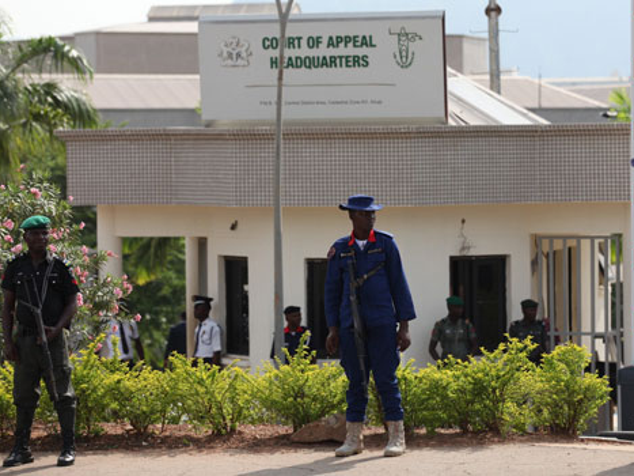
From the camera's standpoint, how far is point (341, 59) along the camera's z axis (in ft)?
46.9

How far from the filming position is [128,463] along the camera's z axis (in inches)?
311

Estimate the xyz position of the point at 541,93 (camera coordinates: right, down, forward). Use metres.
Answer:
(11.33, -7.32, 62.43)

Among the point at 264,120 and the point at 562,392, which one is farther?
the point at 264,120

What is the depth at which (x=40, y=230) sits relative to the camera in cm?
780

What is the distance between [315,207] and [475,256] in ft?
6.42

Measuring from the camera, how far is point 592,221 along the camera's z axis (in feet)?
46.5

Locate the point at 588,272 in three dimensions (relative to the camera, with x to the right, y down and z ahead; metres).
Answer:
(3.83, 0.49, 17.37)

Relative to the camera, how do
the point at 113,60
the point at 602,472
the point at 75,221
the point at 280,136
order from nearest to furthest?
the point at 602,472 < the point at 280,136 < the point at 75,221 < the point at 113,60

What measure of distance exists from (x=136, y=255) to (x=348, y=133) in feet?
47.1

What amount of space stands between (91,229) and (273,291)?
2224 centimetres

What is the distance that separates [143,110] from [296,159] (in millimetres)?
42208

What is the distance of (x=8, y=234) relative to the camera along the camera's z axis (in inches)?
418

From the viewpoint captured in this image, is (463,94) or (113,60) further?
(113,60)

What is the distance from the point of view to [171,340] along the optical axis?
16066 mm

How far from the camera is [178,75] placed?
65.1 metres

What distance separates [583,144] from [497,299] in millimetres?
2151

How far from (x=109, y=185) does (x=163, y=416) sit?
6.51 meters

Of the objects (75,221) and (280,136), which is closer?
(280,136)

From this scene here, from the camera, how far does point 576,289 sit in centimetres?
1620

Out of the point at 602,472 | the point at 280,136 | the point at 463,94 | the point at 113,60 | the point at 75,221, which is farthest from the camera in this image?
the point at 113,60

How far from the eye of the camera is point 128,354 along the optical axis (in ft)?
48.5

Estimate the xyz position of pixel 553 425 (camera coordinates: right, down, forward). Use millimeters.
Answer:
(1625, 1285, 8492)
